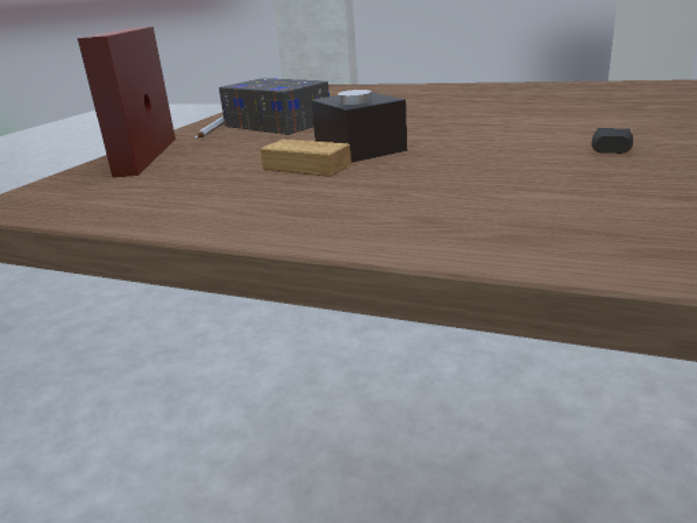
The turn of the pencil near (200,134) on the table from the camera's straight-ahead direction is 10 deg.
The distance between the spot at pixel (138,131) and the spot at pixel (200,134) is 10.7 centimetres.
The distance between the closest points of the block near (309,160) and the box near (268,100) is 9.5 centimetres.
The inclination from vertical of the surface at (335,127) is 0 deg.
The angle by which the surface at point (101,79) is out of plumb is 0 deg.
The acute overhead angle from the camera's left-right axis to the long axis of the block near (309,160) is 30 deg.
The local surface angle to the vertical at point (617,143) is 2 deg.
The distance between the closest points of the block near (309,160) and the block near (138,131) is 10.5 centimetres.
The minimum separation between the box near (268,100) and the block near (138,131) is 6.3 centimetres.
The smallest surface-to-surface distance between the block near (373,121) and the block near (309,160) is 0.7 centimetres.
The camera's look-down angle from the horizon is 25 deg.
